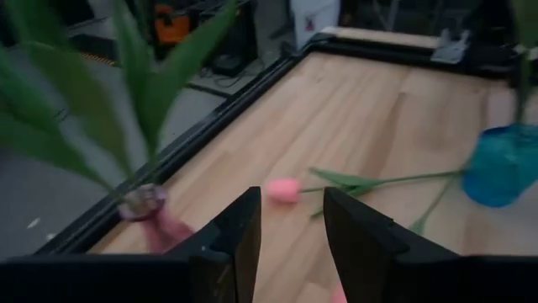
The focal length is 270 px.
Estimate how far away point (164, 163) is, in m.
0.418
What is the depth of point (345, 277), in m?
0.085
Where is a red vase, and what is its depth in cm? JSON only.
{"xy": [143, 209], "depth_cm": 19.7}
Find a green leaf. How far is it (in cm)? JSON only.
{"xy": [342, 180], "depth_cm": 36.5}
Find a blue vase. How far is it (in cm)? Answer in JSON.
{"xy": [501, 172], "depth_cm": 30.5}
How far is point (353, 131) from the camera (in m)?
0.462
